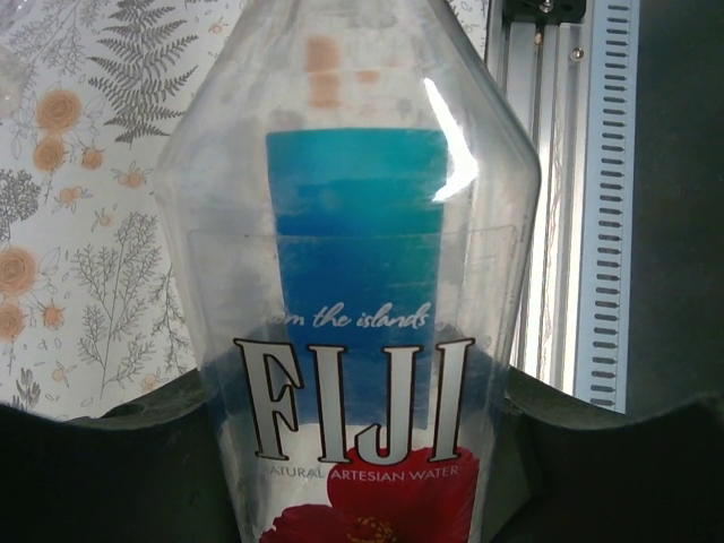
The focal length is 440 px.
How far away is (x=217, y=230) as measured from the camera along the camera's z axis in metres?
0.067

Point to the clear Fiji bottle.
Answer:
(352, 283)

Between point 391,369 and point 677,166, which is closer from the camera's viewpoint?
point 391,369

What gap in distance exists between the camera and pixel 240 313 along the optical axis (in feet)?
0.221

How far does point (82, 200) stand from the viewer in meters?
0.380

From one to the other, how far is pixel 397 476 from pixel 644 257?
0.371 m

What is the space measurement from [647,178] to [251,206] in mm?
406

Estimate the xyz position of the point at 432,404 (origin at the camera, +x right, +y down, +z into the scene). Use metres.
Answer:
(0.011, 0.020, 0.067)

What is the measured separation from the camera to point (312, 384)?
0.066 m

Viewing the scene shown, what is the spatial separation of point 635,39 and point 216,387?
468 millimetres

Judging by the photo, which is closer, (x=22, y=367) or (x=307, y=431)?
(x=307, y=431)

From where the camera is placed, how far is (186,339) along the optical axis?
0.360 metres

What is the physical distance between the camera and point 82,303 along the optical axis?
1.204 ft

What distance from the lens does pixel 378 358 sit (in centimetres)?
6.4

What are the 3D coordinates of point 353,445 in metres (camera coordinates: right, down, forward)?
(-0.001, 0.027, 0.068)

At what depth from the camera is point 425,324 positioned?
0.208 feet

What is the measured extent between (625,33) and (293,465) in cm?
47.1
